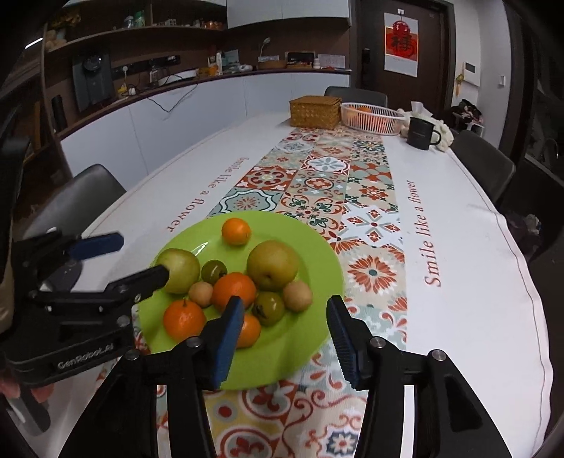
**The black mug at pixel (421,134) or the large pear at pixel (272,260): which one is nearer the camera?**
large pear

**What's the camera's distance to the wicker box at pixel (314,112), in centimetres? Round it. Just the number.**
63

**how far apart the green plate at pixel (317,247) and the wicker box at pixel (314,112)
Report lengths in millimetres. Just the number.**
591

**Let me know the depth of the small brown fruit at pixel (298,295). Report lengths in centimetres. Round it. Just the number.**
18

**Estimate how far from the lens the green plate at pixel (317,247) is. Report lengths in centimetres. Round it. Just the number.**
24

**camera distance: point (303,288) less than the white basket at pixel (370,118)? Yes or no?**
yes

